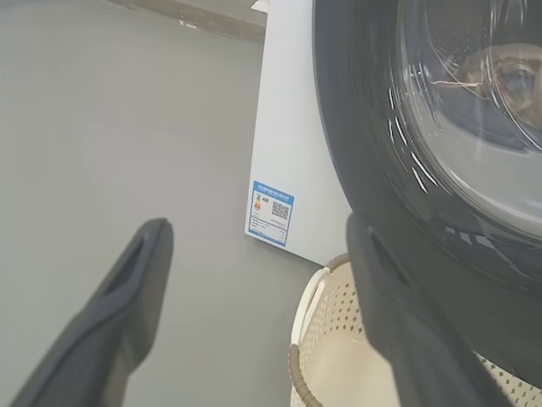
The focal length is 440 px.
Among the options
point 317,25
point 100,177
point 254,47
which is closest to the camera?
point 317,25

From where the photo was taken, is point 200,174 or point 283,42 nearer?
point 283,42

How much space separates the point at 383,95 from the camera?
1.474ft

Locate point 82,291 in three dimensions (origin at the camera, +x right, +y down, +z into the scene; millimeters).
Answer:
(-263, 122, 630)

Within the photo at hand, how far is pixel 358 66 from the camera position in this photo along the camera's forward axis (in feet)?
1.43

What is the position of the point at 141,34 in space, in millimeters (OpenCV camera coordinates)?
(-381, -494, 1239)

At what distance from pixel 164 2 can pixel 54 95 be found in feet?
1.66

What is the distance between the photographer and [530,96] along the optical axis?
47.0cm

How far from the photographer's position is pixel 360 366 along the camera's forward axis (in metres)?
0.61

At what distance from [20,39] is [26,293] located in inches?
33.68

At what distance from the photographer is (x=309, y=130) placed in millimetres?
545

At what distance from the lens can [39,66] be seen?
3.480 ft

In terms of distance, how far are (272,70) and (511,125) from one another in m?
0.28

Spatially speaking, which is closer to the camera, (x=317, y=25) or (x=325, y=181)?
(x=317, y=25)

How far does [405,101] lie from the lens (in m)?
0.46

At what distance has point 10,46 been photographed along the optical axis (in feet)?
3.68

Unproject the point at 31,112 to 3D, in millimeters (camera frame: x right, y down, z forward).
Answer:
(-515, -194, 924)

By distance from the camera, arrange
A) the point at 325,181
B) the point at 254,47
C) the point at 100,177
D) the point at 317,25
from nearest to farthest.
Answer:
the point at 317,25, the point at 325,181, the point at 100,177, the point at 254,47

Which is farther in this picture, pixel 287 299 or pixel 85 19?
pixel 85 19

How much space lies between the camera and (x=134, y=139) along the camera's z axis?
894 millimetres

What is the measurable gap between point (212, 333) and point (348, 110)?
0.35m

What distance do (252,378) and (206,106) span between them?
24.78 inches

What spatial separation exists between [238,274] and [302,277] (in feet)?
0.33
